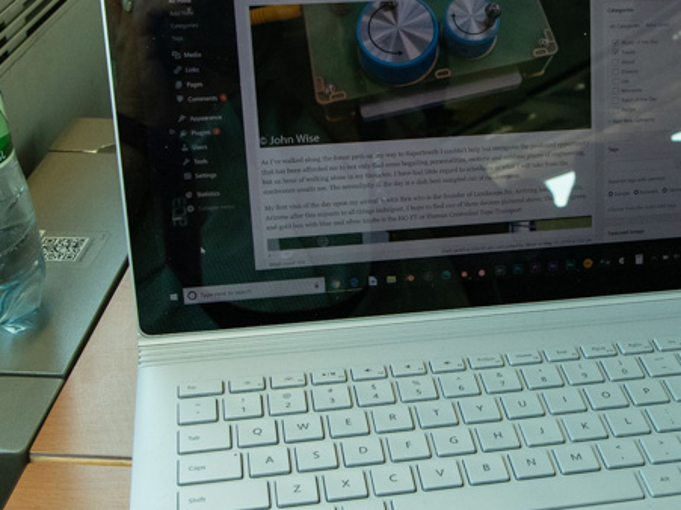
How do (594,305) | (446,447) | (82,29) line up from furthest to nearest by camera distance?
(82,29) → (594,305) → (446,447)

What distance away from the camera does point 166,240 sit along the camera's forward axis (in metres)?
0.58

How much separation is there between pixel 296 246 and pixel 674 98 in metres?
0.25

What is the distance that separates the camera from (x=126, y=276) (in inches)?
27.9

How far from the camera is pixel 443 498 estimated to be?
0.48 meters

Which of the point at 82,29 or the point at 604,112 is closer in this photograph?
the point at 604,112

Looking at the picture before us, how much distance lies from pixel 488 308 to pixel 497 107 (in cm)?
13

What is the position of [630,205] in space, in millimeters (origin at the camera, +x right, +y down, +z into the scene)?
(184, -31, 592)

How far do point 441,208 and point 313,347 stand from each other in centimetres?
12

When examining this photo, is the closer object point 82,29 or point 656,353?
point 656,353

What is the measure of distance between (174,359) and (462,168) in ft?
0.68

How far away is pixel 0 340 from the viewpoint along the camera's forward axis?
0.65 metres

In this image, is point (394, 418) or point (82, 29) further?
point (82, 29)

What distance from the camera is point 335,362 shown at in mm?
571

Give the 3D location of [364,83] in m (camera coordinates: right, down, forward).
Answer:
(0.01, -0.10, 0.56)

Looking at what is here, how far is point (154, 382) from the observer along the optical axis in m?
0.57

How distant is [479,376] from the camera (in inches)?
21.8

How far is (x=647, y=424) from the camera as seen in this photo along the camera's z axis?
51cm

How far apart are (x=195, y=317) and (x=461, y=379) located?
0.16 meters

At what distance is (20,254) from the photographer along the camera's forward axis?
0.71 metres

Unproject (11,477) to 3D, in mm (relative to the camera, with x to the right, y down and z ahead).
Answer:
(-183, 126, 564)

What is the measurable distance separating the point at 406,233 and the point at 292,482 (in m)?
0.17

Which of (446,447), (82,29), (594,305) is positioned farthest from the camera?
(82,29)
